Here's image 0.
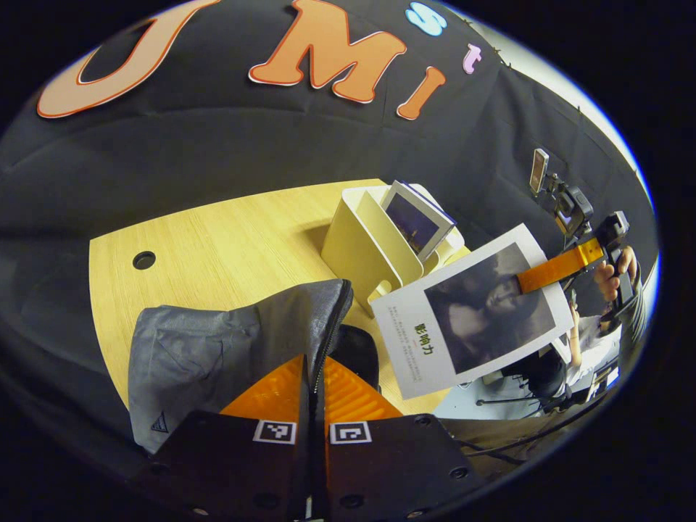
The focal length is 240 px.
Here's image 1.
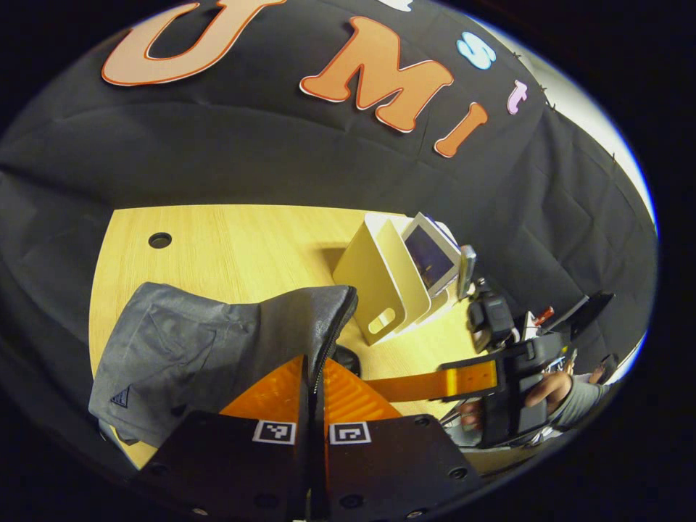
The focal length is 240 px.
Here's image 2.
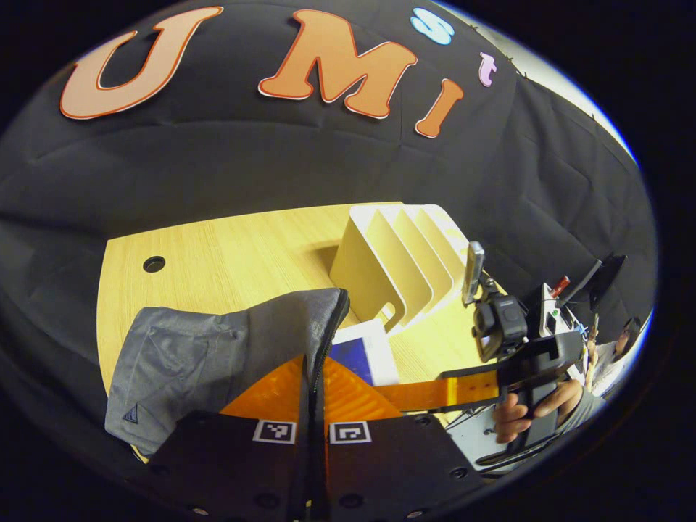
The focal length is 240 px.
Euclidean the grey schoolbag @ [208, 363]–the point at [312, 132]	0.605 meters
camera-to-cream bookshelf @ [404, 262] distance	0.436 meters
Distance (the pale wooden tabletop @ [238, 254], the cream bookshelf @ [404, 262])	0.369 meters
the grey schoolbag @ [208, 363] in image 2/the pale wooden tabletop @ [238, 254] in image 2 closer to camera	the grey schoolbag
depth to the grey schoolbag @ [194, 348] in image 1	0.262 meters
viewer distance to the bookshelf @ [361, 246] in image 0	0.449 meters
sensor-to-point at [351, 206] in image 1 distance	0.854 meters
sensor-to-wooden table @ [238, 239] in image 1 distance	0.500 meters
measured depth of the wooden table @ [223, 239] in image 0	0.479 meters
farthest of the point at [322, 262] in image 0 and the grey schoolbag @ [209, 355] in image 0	the point at [322, 262] in image 0
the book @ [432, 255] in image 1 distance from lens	0.474 meters
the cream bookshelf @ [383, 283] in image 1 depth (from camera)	0.425 meters
